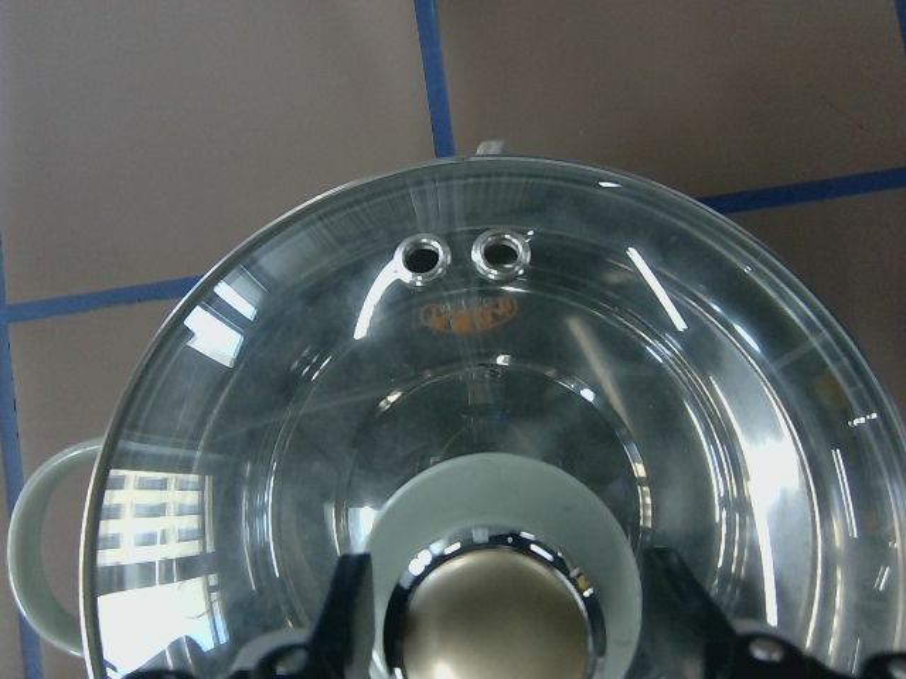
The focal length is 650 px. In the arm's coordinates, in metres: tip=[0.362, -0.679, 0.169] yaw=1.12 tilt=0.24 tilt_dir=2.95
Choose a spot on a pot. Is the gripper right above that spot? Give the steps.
Pot: at (499, 318)
Spot straight below the gripper: (505, 581)
Gap right in the picture ≈ 0.000 m
Gap up in the picture ≈ 0.071 m
Picture right, in the arm's axes = (cos(yaw), sin(yaw)) = (cos(1.12), sin(1.12)) = (0.436, 0.900)
Picture up, in the arm's axes = (-sin(yaw), cos(yaw)) = (-0.900, 0.436)
Move = gap right × picture right + gap up × picture up = 0.000 × (0.436, 0.900) + 0.071 × (-0.900, 0.436) = (-0.064, 0.031) m
Target = tip + move = (0.362, -0.679) + (-0.064, 0.031) = (0.298, -0.648) m
Length of the move = √((-0.064)² + 0.031²) = 0.071 m
Lined up (within 0.02 m)? 0.071 ≥ 0.02, so no
